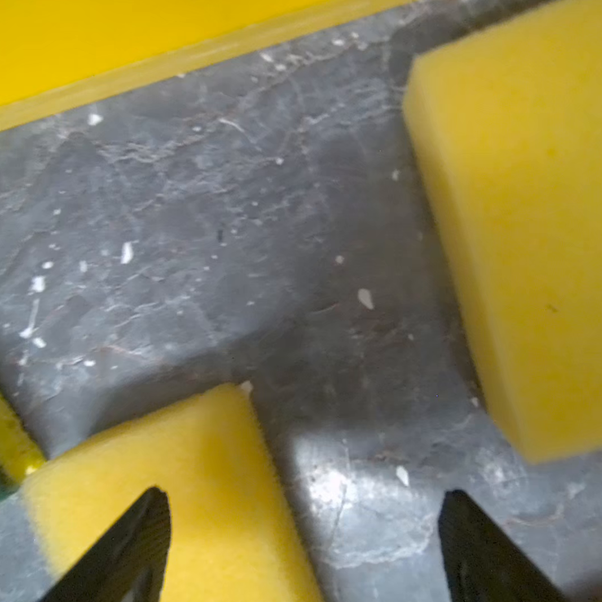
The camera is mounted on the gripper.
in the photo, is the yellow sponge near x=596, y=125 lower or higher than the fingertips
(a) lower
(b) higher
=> b
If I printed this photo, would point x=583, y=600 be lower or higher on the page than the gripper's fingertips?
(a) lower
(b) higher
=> a
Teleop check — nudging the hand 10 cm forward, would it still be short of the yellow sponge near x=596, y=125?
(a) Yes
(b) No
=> b
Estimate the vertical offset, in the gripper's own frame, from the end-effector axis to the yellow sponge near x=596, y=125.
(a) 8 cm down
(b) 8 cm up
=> b
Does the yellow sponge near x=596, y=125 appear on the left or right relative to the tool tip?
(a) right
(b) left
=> a
